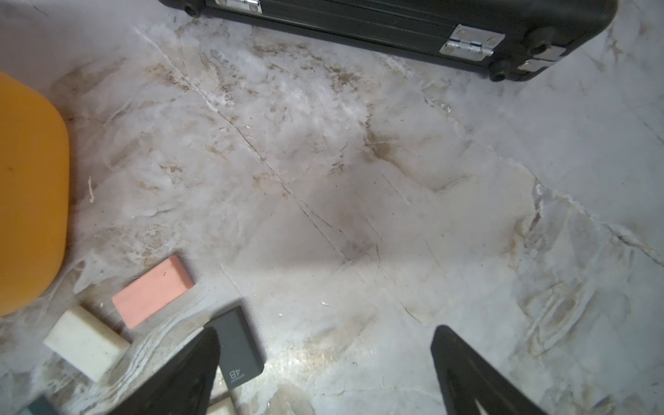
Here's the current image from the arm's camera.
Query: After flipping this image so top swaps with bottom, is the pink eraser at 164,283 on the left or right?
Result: left
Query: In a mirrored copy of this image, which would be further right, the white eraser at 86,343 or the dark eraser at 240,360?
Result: the white eraser
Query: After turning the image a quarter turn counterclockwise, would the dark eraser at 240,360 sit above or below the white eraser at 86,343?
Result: above
